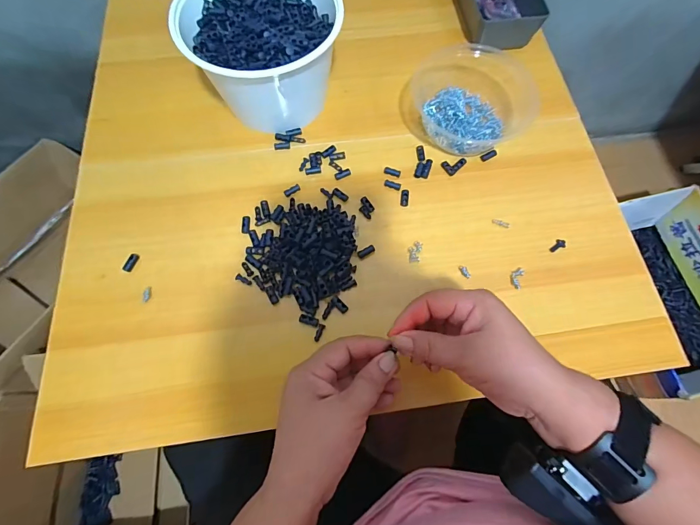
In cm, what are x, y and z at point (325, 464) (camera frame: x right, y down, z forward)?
(-1.5, 13.1, 26.4)

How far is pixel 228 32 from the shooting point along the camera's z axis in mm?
401

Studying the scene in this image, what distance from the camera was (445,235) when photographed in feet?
1.348

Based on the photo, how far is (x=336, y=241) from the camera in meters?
0.397

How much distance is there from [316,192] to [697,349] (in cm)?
91.0

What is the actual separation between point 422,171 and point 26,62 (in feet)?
2.181

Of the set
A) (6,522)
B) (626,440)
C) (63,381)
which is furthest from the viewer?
(6,522)

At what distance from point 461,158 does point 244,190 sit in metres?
0.249

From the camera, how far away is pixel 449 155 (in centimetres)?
43.7

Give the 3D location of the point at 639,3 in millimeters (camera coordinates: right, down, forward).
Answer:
(509, -455, 625)

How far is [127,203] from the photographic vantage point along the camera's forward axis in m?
0.430

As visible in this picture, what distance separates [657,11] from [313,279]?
2.555 ft

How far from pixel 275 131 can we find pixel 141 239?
0.188 metres

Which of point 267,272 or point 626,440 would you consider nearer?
point 626,440

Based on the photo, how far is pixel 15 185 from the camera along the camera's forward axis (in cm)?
82.4

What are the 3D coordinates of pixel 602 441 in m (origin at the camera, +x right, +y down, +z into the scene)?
(0.159, 0.111, 0.243)

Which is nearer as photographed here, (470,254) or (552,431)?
(552,431)

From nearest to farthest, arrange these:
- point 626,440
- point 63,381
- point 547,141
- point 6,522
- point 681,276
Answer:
1. point 626,440
2. point 63,381
3. point 547,141
4. point 6,522
5. point 681,276

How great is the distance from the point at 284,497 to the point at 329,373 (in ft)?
0.263

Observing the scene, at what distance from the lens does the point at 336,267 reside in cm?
38.7

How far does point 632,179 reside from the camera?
98.5 cm

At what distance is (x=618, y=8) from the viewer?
64.4 centimetres

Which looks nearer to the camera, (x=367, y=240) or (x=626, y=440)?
(x=626, y=440)
